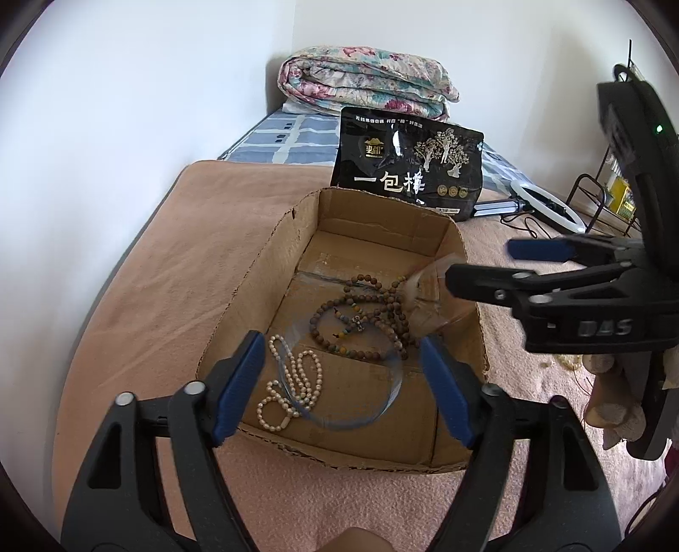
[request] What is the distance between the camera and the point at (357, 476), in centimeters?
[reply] 14.0 cm
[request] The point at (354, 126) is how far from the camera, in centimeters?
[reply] 30.1 cm
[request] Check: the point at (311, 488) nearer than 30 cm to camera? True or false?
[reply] true
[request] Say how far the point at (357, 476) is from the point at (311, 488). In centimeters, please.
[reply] 3.4 cm
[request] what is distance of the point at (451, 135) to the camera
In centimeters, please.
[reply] 32.1 cm
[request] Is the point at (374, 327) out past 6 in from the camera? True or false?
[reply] true
